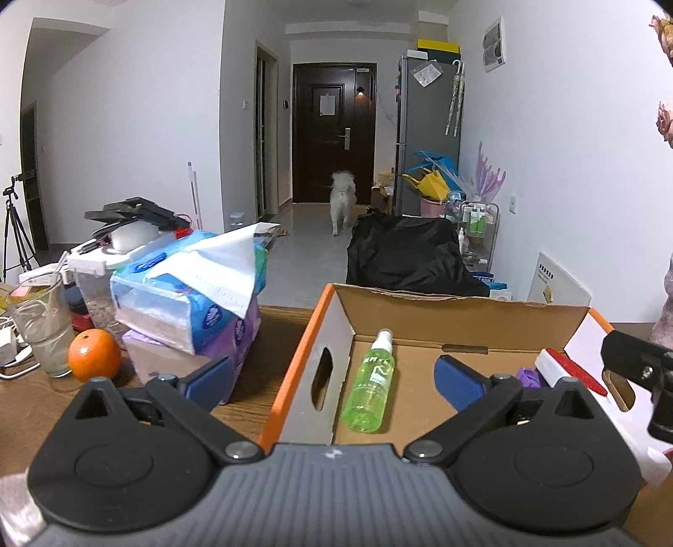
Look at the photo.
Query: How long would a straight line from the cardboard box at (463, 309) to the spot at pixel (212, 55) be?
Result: roughly 2.65 m
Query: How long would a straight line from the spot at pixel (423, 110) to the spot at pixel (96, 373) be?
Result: roughly 2.84 m
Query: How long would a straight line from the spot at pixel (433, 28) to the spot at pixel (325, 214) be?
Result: roughly 2.66 m
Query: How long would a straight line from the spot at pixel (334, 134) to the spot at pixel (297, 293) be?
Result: roughly 2.99 m
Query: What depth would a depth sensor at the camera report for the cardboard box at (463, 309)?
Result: roughly 0.33 m
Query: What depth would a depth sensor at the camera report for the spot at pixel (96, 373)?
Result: roughly 0.24 m
